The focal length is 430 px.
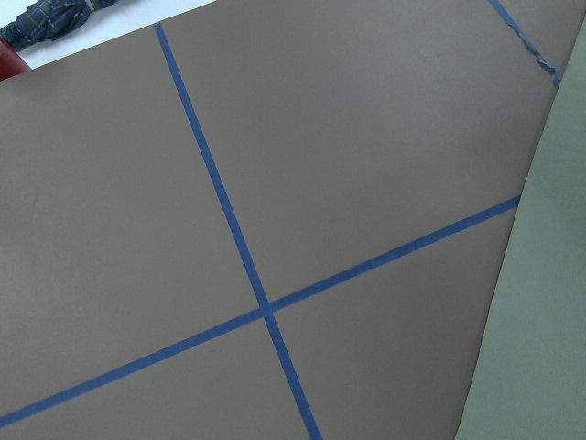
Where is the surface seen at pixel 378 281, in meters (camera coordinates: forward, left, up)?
(0.426, -0.085, -0.059)

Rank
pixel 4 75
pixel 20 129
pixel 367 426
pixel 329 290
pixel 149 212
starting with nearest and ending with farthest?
pixel 367 426 → pixel 329 290 → pixel 149 212 → pixel 20 129 → pixel 4 75

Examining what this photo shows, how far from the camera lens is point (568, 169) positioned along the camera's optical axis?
0.45m

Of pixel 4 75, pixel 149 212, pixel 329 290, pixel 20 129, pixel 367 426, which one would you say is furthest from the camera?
pixel 4 75

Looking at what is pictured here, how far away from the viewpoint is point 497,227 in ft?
1.43

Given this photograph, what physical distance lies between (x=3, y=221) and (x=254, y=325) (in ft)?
1.01

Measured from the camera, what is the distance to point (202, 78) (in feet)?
1.71

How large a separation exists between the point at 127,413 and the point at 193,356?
0.260ft

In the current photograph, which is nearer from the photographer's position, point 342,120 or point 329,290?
point 329,290

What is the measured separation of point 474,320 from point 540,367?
0.224 ft

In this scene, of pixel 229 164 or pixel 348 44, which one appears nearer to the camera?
pixel 229 164

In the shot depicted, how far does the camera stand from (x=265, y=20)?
54.4 centimetres

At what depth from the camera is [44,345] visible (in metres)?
0.43

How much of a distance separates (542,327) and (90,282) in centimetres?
45.1

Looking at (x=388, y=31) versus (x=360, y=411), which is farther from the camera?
(x=388, y=31)

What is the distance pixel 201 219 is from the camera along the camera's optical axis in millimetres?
461

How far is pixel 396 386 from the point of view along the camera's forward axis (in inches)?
15.50

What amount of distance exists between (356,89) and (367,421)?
0.36 meters

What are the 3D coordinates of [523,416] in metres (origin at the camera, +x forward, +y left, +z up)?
(0.377, -0.204, -0.173)

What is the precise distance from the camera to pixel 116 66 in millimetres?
536

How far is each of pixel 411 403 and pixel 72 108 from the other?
502mm

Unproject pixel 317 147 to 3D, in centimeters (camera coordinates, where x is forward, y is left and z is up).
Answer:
(48.0, -2.7, 8.5)

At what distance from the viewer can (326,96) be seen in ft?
1.64
